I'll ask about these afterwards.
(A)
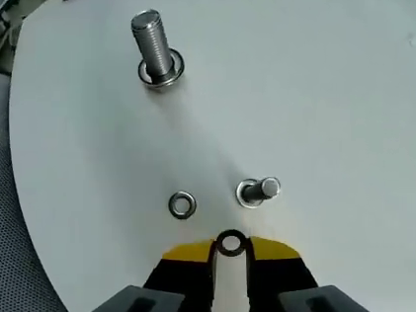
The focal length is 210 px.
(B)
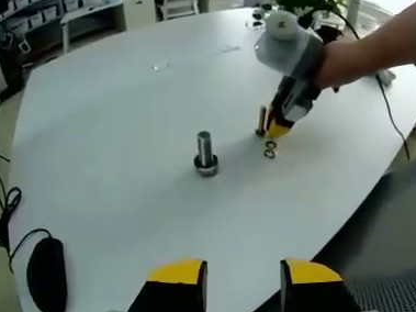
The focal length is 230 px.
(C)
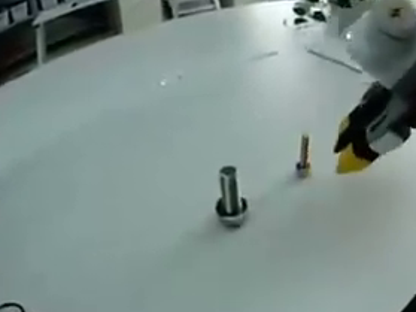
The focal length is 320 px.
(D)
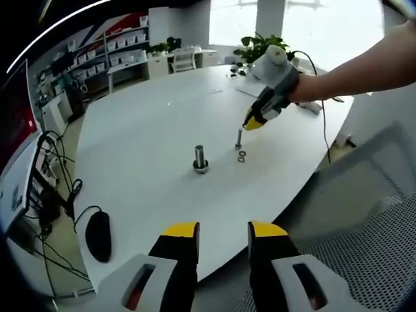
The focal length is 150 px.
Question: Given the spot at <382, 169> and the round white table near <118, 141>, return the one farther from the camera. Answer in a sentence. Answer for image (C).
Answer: The round white table near <118, 141> sits farther back.

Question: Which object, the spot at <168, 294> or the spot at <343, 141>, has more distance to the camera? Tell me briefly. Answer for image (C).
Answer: Farther: the spot at <343, 141>

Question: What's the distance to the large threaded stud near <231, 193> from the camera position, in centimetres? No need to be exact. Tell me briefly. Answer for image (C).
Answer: 32 cm from the camera.

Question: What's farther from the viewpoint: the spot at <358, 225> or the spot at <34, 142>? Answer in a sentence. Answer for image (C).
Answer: The spot at <34, 142> lies farther out.

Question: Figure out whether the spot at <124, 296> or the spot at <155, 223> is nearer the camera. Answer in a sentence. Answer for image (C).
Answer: The spot at <124, 296> is nearer.

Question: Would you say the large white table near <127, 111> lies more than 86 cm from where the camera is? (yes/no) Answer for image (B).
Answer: no

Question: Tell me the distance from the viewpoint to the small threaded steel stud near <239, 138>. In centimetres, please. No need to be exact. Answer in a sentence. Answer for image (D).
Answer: The depth is 39 cm.

